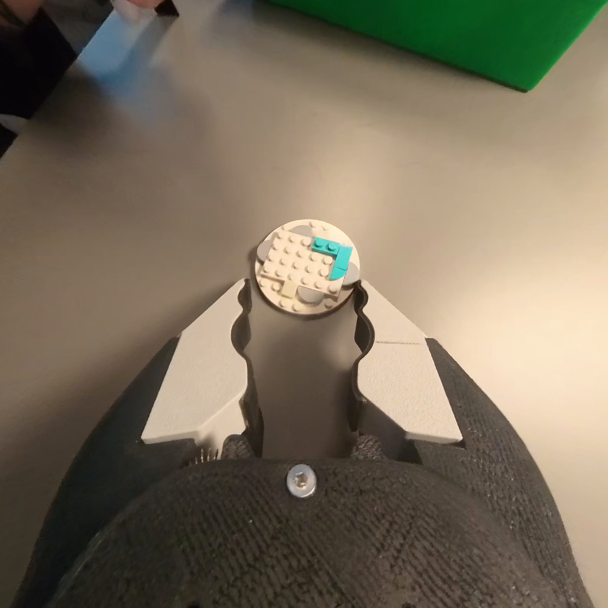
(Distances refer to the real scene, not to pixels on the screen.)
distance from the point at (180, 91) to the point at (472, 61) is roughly 23.1 cm
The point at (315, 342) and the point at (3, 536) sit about 17.8 cm from each other.
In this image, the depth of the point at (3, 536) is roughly 12.3 cm.
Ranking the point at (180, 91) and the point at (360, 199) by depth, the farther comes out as the point at (180, 91).
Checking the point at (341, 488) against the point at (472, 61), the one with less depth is the point at (341, 488).
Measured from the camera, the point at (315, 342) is 14.6 cm away.
